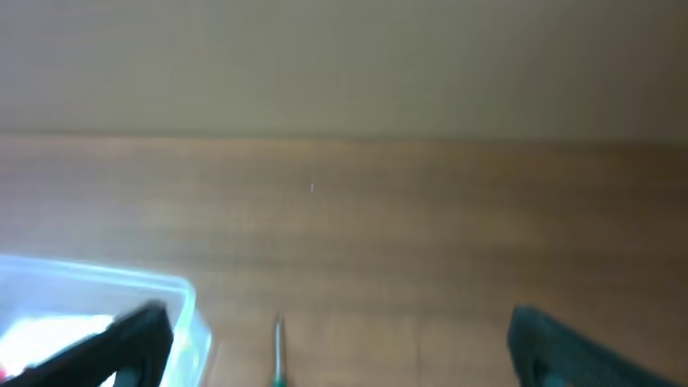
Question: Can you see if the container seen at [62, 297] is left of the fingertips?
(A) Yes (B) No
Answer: (A)

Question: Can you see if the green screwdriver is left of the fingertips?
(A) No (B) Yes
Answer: (B)

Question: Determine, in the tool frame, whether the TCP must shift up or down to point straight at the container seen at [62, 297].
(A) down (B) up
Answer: (A)

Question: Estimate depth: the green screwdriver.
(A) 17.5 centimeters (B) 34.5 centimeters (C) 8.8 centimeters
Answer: (B)

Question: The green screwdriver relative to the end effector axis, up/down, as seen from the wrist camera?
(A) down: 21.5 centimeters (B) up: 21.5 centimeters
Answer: (A)

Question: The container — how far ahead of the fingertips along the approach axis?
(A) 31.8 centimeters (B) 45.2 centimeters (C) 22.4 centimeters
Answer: (C)

